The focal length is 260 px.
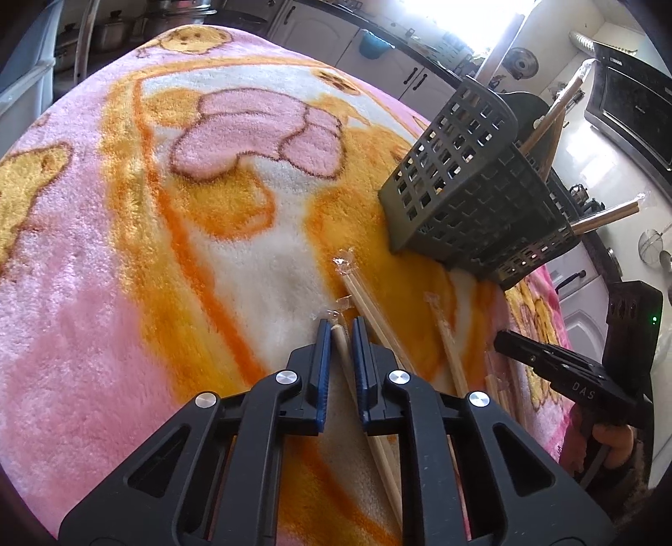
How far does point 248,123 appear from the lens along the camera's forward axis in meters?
0.171

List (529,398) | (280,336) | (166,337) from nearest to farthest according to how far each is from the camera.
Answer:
(166,337)
(280,336)
(529,398)

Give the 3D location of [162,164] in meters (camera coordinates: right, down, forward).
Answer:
(-0.099, -0.059, 0.116)

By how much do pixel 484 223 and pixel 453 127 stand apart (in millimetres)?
68

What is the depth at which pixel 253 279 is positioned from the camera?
0.113m

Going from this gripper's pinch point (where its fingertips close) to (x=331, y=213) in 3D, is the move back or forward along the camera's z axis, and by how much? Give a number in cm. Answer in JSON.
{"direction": "forward", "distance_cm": 3.1}

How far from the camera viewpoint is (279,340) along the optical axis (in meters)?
0.104

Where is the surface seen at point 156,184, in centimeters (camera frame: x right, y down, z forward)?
(-9.5, -4.5, 10.9)

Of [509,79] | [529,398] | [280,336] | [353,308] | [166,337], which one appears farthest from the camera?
[509,79]

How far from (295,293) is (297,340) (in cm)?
2.3

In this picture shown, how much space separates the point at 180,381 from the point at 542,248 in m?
0.281

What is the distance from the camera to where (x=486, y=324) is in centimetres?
18.9

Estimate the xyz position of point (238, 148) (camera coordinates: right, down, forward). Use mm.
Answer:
(-64, -79, 151)

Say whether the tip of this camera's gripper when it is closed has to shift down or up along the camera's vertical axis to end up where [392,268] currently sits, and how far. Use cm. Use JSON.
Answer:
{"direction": "up", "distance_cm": 3.5}

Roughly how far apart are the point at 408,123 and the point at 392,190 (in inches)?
11.61

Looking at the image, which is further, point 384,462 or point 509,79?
point 509,79

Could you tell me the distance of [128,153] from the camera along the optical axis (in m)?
0.106

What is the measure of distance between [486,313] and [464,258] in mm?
57

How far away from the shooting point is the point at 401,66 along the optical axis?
41.04 inches

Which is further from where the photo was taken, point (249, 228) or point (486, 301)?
point (486, 301)

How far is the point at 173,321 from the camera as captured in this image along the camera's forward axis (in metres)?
0.085

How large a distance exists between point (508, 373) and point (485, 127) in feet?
0.633

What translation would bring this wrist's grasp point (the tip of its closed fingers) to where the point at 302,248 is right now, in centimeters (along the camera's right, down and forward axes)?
(-1.7, -4.5, 0.5)

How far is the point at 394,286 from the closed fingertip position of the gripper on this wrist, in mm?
49

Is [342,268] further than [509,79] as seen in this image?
No

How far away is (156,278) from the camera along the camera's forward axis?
0.089 metres

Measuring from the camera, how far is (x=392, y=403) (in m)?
0.069
